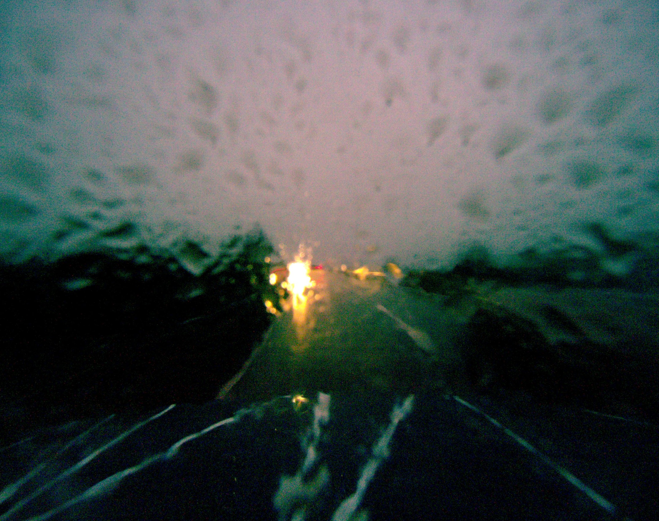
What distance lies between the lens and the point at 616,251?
254 cm

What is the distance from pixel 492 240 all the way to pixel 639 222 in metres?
1.09

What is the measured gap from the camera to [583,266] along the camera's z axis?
2.79m

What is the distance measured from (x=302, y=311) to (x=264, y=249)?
1945cm

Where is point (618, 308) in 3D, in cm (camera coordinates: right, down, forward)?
(284, 48, 253)

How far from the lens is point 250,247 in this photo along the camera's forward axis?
86.3ft

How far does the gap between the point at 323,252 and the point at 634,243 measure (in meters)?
2.99

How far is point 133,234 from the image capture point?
13.4m

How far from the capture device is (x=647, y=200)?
220 cm

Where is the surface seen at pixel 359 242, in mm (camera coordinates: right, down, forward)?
(378, -218, 3167)

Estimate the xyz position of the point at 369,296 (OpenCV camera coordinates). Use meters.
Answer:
(2.06, 1.82, 12.87)

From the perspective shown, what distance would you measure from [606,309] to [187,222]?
19681 mm

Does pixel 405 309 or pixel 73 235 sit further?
pixel 73 235

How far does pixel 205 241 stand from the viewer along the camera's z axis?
1769 cm

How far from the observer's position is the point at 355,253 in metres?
2.91

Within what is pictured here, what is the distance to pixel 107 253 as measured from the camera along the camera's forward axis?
13644 millimetres

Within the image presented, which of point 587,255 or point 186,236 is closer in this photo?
point 587,255

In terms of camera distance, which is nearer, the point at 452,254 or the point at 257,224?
the point at 452,254

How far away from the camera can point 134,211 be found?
13119 mm

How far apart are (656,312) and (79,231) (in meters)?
17.7

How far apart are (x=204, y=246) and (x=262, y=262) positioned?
10.9 meters

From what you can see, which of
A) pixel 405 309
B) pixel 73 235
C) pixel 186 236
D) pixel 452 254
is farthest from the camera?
pixel 452 254

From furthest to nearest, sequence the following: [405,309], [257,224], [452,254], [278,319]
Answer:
[257,224]
[452,254]
[405,309]
[278,319]
